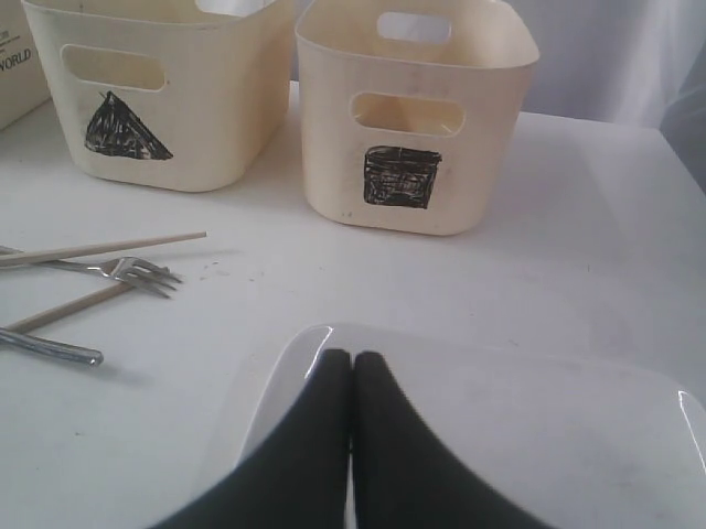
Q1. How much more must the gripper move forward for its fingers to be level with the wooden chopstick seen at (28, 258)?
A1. Estimated 27.1 cm.

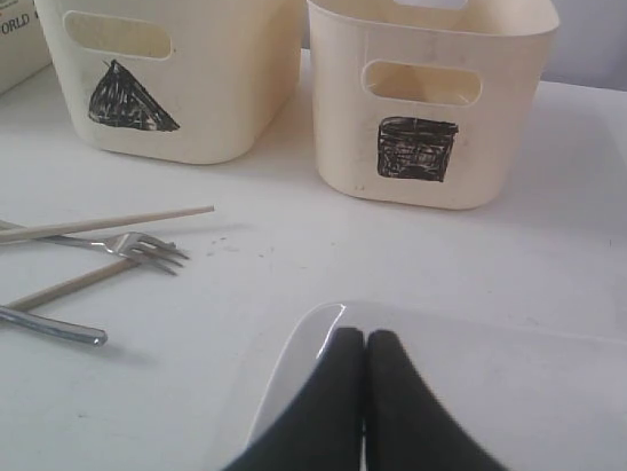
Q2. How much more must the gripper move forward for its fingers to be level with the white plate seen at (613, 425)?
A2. Estimated 14.5 cm.

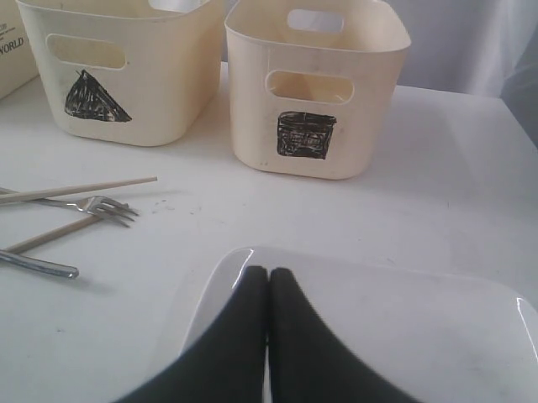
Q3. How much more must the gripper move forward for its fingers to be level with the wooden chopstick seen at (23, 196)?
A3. Estimated 27.1 cm.

